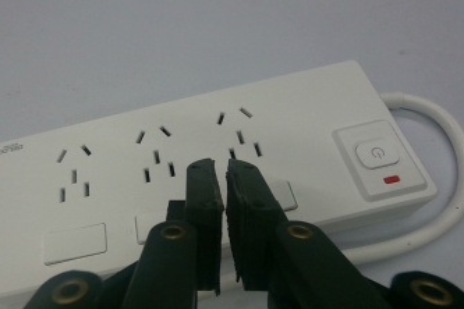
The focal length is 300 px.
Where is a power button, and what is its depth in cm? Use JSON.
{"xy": [376, 153], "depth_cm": 14.0}
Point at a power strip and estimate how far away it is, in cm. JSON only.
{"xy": [88, 177], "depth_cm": 15.5}
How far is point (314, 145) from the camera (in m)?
0.148
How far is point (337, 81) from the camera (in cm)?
16.3
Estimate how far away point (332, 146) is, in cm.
14.6
